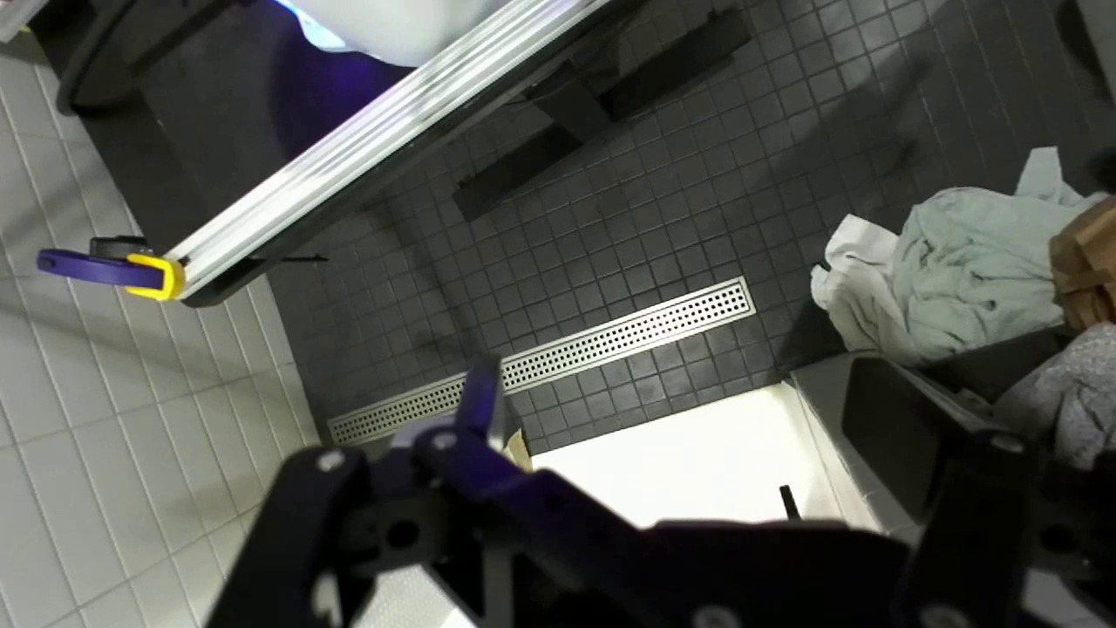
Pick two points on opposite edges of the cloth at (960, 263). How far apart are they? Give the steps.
True size ≈ 26.4 cm
Edge pixels: (936, 195), (990, 343)
Size in pixels = sqrt((990 - 936)^2 + (343 - 195)^2) = 158 px
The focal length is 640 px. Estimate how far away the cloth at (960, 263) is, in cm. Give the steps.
Depth = focal length * true size / size in pixels = 640 * 26.4 / 158 = 106.9 cm
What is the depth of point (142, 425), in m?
1.058
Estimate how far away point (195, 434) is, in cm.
114.8
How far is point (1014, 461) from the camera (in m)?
0.110
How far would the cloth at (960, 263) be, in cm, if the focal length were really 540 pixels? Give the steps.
Depth = focal length * true size / size in pixels = 540 * 26.4 / 158 = 90.2 cm
